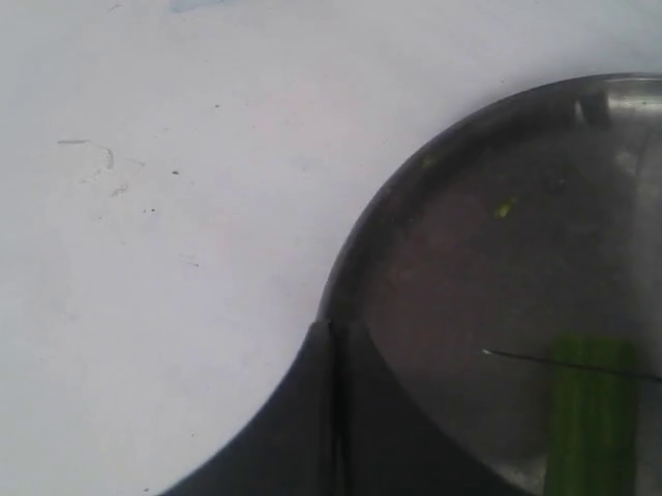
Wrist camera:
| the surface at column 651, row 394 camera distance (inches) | 7.5 |
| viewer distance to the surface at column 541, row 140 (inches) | 8.7 |
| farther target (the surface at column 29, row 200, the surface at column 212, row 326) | surface at column 29, row 200 |
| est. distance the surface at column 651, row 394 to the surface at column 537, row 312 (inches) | 1.9 |
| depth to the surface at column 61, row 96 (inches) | 11.7 |
